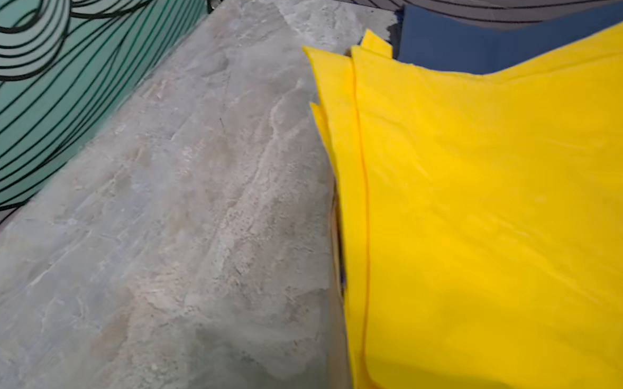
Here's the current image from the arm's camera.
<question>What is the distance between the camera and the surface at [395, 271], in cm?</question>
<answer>The surface at [395, 271] sits about 15.2 cm away.</answer>
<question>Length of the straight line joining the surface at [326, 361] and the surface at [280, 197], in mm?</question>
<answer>97 mm or so.</answer>
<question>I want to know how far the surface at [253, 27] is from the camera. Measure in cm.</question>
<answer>About 35.3 cm.</answer>
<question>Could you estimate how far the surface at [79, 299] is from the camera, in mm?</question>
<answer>The depth is 170 mm.</answer>
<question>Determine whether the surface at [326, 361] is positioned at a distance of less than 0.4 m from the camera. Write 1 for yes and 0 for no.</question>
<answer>1</answer>
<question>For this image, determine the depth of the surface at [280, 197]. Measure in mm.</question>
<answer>Estimated at 228 mm.</answer>
